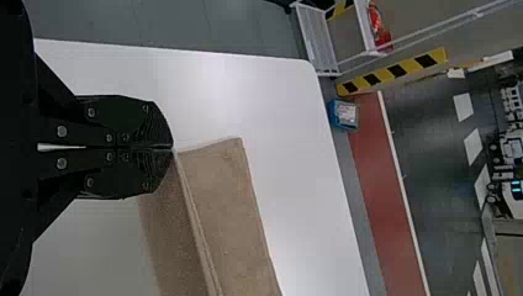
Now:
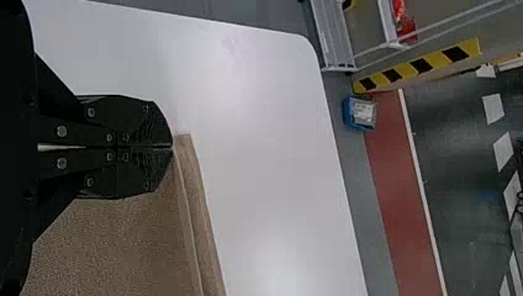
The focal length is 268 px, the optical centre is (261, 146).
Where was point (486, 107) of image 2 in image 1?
[457, 107]
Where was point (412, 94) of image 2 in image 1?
[390, 95]
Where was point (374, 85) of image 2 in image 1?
[356, 88]
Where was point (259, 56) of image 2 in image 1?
[279, 79]
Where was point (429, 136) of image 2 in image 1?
[407, 134]
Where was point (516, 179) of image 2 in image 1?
[485, 172]
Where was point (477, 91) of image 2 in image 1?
[449, 92]
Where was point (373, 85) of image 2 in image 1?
[355, 88]
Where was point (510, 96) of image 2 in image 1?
[478, 95]
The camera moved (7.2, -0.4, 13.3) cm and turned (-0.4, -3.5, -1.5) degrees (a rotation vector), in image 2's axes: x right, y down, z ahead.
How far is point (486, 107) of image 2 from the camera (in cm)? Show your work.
Same point in image 1: (457, 107)
Lens distortion: small
Without the rotation = (457, 107) rotated by (0.4, 3.5, 1.5) degrees = (485, 109)
Parallax in y = 109 - 107 = 2 px, too small to triangulate
Depth by eye ~ 509.9 cm
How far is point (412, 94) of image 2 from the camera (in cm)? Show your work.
Same point in image 1: (390, 95)
Lens distortion: small
Without the rotation = (390, 95) rotated by (0.4, 3.5, 1.5) degrees = (412, 95)
Parallax in y = 95 - 94 = 1 px, too small to triangulate
Depth by eye ~ 289.2 cm
